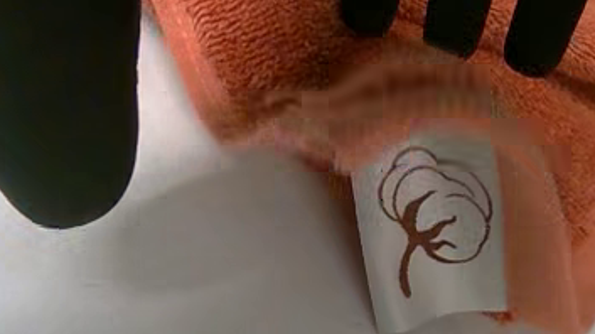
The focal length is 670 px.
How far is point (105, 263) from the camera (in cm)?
15.2
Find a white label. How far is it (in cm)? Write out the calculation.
Pixel: (435, 231)
Edge pixels: (361, 242), (502, 215)
Size in pixels = sqrt((502 - 361)**2 + (242 - 215)**2) = 144 px
Actual size ~ 3.7 cm
Distance = focal length * actual size / size in pixels = 670 * 3.7 / 144 = 17.2 cm
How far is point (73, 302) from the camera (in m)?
0.146
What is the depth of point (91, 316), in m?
0.146
